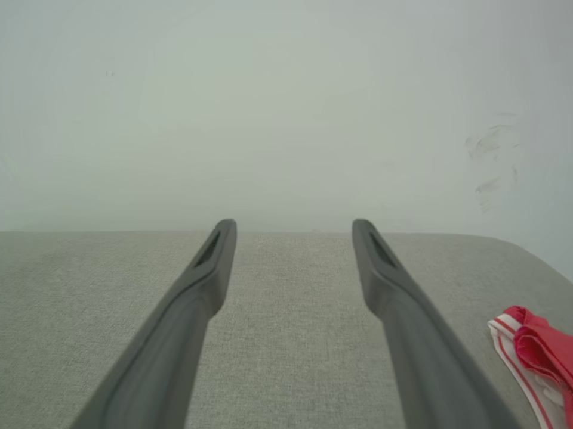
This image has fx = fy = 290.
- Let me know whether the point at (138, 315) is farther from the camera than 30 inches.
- No
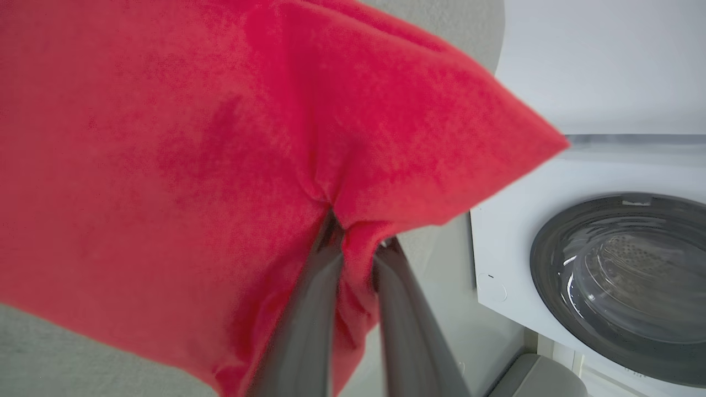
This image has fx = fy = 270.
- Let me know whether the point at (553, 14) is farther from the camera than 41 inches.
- No
